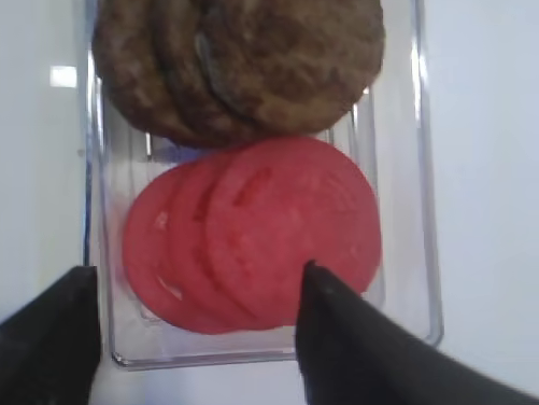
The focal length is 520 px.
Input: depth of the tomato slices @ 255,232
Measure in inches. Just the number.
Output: 9.1
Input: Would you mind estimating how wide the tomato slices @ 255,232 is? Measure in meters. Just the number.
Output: 0.082
